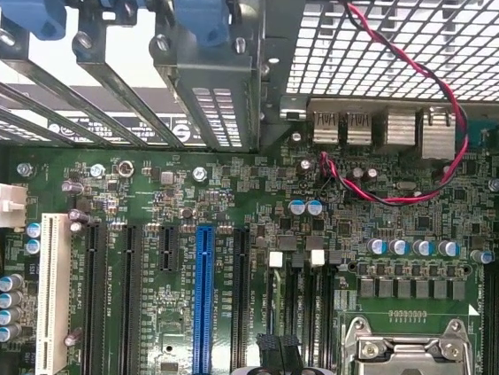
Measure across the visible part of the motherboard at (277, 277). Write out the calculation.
Real size ≈ 26.3 cm
Edge pixels: (23, 285), (483, 271)
Apparent size = √((483 - 23)² + (285 - 271)²) = 460 px
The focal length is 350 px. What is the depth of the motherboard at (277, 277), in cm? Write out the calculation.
Distance from the camera = focal length × real size / apparent size = 350 × 26.3 / 460 = 20.0 cm
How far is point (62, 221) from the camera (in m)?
0.187
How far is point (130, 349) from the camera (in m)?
0.193
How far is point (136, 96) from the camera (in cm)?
11.8
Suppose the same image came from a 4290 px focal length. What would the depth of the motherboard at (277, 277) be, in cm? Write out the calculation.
Distance from the camera = focal length × real size / apparent size = 4290 × 26.3 / 460 = 245.3 cm
